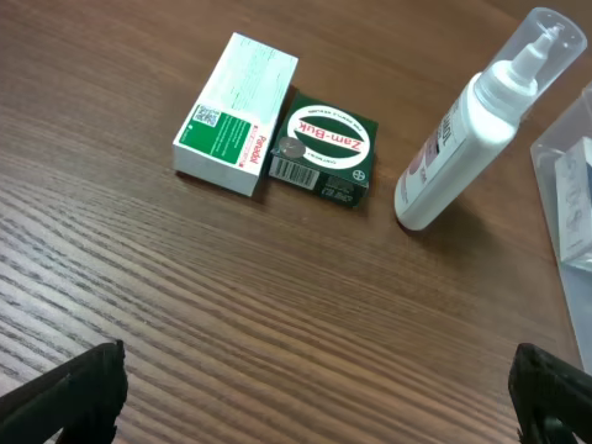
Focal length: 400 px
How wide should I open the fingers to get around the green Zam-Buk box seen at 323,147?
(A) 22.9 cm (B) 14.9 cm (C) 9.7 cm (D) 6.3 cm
(D)
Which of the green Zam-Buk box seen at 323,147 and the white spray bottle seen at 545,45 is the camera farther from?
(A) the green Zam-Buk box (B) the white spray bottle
(A)
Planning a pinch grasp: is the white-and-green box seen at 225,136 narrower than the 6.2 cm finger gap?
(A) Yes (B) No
(A)
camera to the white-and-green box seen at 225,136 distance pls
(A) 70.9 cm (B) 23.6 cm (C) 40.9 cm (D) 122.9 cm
(B)
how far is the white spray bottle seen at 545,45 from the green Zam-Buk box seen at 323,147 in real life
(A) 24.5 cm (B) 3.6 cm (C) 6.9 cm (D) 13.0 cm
(D)
